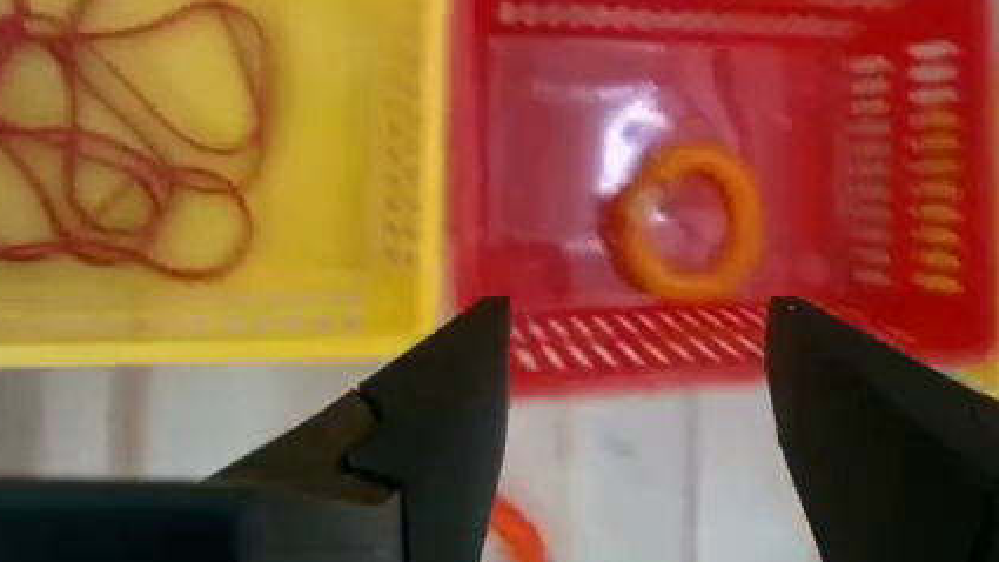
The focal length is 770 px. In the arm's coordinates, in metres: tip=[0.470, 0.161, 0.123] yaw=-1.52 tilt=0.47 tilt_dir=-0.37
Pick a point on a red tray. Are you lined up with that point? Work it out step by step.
Red tray: at (798, 123)
Where the gripper would land: (516, 281)
Offset right in the image ≈ 0.097 m
Offset up in the image ≈ 0.052 m
Image right, in the arm's axes = (cos(yaw), sin(yaw)) = (cos(-1.52), sin(-1.52)) = (0.051, -0.999)
Image up, in the arm's axes = (-sin(yaw), cos(yaw)) = (0.999, 0.051)
Move = offset right * image right + offset up * image up = 0.097 * (0.051, -0.999) + 0.052 * (0.999, 0.051) = (0.057, -0.094) m
New position = tip + move = (0.470, 0.161) + (0.057, -0.094) = (0.527, 0.067) m
Distance to move = sqrt(0.057^2 + (-0.094)^2) = 0.110 m
Lined up (within 0.02 m)? 0.110 >= 0.02, so no
